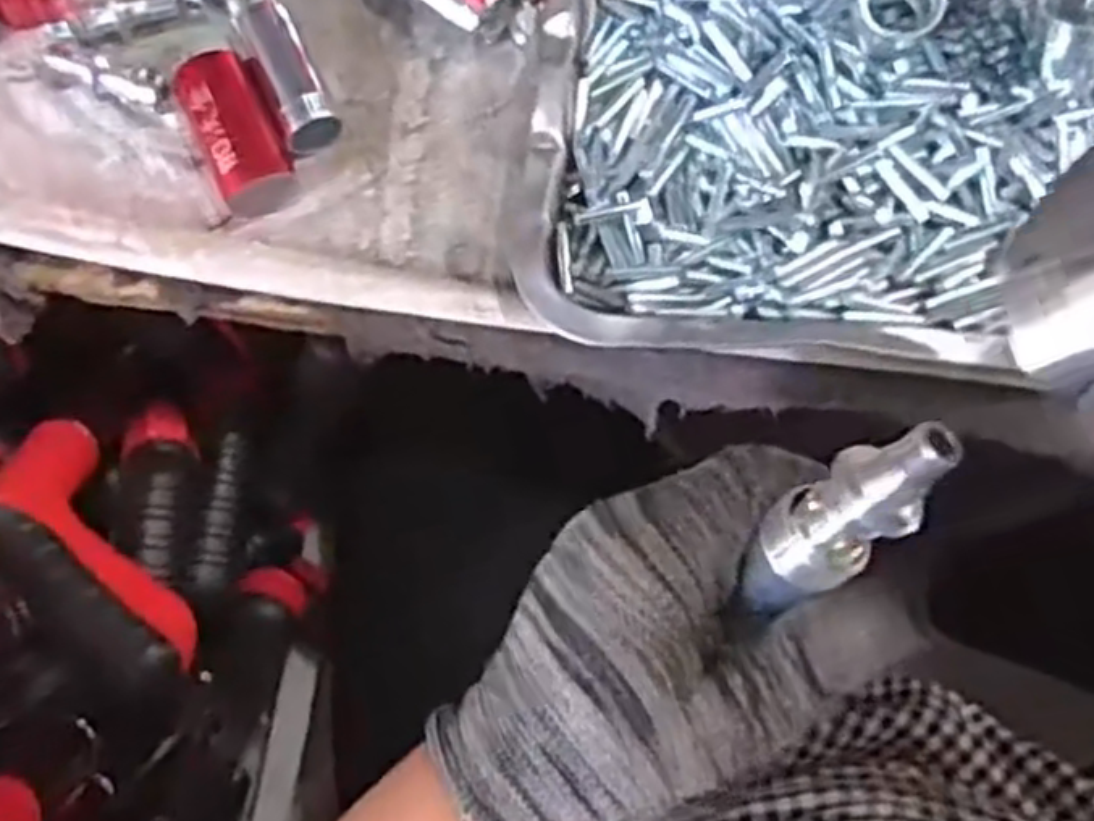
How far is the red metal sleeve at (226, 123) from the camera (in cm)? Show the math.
Endpoints: (200, 52), (274, 212)
Real size ~ 6.8 cm
Size in pixels = sqrt((274 - 200)**2 + (212 - 52)**2) = 176 px
Focal length ~ 1070 px
Depth = focal length * real size / size in pixels = 1070 * 6.8 / 176 = 41.3 cm
